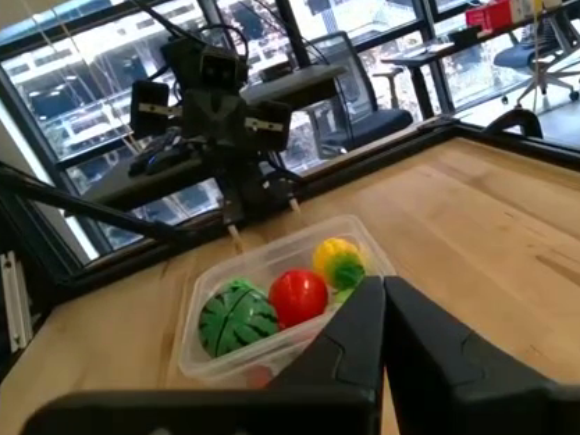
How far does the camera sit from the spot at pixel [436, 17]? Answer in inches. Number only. 129.5
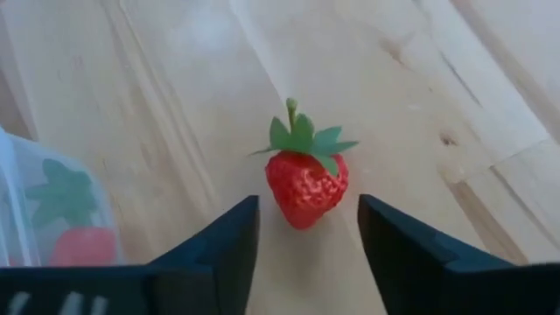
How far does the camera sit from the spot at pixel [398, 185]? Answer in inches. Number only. 4.8
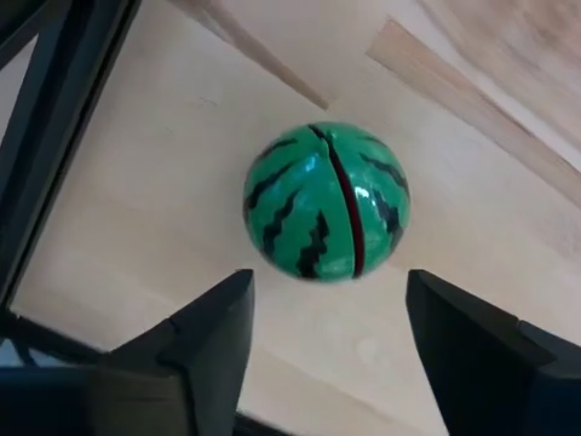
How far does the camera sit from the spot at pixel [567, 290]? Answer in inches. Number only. 8.2
